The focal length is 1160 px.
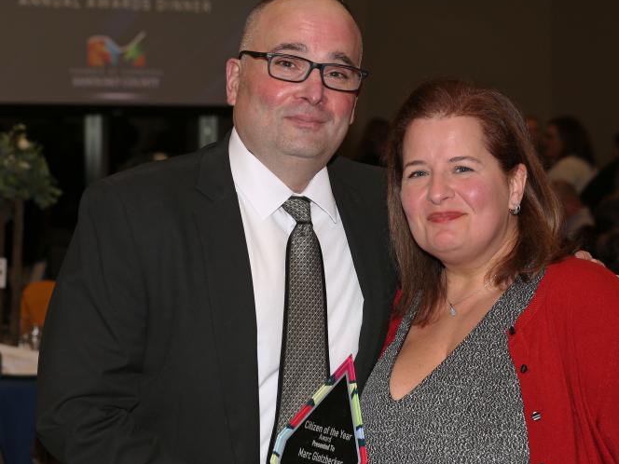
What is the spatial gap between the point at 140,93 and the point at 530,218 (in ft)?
22.2

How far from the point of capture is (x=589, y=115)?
11907mm

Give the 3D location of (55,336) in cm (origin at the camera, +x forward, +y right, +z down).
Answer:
(203, -44, 18)

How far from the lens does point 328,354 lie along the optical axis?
222 centimetres

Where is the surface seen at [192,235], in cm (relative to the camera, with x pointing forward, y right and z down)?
(212, -21, 1)

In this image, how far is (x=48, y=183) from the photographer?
5508 mm

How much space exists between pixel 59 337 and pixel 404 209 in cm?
76

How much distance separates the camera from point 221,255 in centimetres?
213

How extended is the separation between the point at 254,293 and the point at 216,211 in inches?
6.6

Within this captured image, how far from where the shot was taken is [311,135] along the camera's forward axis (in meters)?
2.23

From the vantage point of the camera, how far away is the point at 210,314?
2076mm

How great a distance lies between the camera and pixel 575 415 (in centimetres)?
208

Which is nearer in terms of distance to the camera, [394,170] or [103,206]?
[103,206]

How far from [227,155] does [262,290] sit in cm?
30

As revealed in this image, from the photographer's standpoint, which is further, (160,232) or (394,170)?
(394,170)

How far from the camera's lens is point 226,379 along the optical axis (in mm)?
2060

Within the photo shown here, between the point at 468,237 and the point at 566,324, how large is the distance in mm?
267

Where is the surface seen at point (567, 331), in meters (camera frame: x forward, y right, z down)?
(2.11, 0.47, 0.18)

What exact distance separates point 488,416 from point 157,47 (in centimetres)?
704

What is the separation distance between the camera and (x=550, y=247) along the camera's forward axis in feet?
7.47
